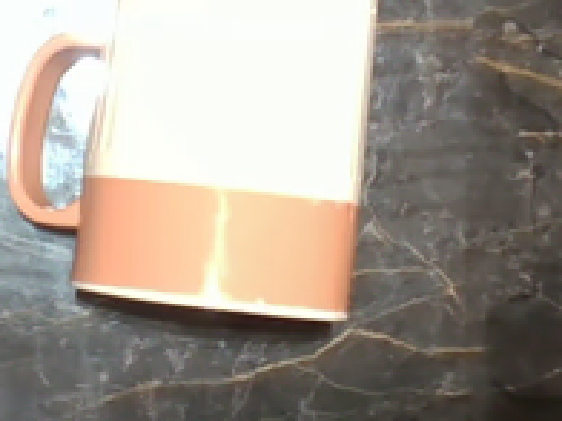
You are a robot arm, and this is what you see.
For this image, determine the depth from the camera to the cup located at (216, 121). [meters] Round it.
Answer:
Its depth is about 0.35 m.
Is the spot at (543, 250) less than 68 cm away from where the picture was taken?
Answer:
Yes
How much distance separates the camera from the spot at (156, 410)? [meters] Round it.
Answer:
The depth is 0.42 m.
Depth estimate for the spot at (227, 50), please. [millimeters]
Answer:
I'd estimate 352 mm.
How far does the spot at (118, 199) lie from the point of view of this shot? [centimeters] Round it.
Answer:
Approximately 36 cm.
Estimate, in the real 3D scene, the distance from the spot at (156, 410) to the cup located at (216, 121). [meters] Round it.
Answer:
About 0.12 m apart.
